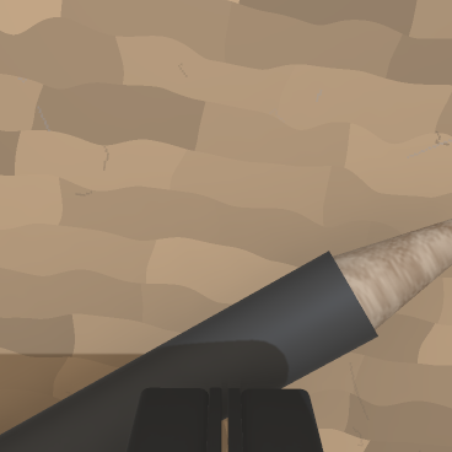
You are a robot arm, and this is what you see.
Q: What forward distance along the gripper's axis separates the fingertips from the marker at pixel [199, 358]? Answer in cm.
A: 0.7 cm.
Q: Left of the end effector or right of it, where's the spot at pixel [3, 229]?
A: Left.
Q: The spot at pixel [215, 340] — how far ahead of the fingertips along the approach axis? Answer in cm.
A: 0.8 cm.
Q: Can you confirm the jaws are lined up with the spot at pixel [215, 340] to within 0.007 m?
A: No.
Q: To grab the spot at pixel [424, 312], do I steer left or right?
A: Right.
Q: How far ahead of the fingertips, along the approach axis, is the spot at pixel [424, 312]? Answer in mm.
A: 23 mm.
